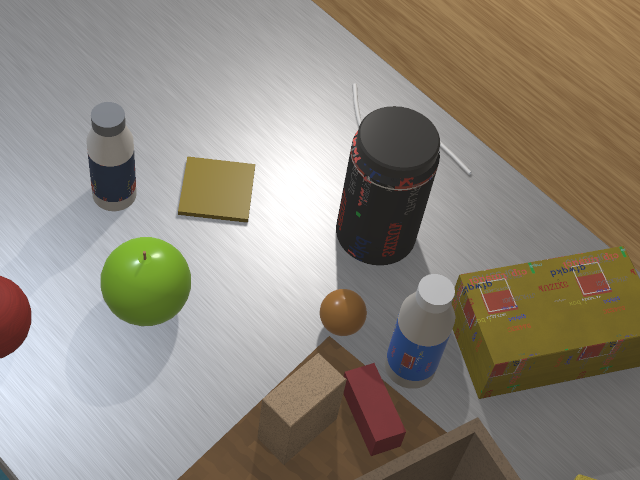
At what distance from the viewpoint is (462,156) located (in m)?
1.168

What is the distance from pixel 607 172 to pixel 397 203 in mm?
364

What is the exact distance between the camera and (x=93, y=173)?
3.437 ft

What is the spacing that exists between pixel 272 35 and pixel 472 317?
0.428 meters

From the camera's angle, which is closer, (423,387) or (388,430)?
(388,430)

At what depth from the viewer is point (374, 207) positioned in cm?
100.2

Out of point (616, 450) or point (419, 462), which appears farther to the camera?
point (616, 450)

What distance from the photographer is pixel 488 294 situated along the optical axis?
996mm

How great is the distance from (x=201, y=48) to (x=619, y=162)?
471 millimetres

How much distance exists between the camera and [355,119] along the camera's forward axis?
3.880 ft

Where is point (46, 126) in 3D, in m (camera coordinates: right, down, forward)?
(-0.276, -0.114, 1.136)

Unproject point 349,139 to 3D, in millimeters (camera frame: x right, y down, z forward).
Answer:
(31, -104, 1166)

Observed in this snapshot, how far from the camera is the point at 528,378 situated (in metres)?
0.999

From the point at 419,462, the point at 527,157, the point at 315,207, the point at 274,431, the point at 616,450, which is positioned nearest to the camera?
the point at 419,462

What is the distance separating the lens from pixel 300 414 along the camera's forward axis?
0.898 meters

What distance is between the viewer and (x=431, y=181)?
0.995m

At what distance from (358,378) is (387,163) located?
18.7 cm
